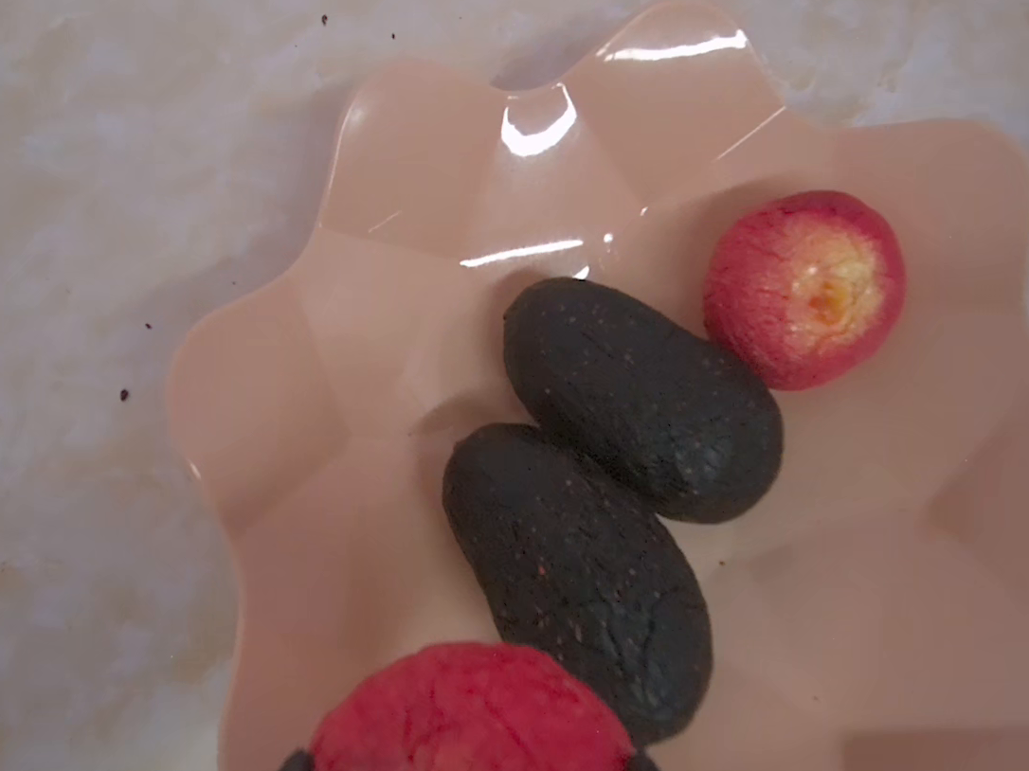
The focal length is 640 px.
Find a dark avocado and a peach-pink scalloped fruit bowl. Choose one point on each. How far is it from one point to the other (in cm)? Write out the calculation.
Dark avocado: at (643, 395), depth: about 17.7 cm
Peach-pink scalloped fruit bowl: at (984, 513), depth: about 18.1 cm
Difference in the image plane: about 10.3 cm
Depth difference = 18.1 - 17.7 = 0.4 cm
Distance = sqrt(difference in the image plane^2 + depth difference^2) = sqrt(10.3^2 + 0.4^2) = 10.3 cm
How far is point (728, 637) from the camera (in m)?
0.200
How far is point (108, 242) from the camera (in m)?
0.246
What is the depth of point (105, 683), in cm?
20.6
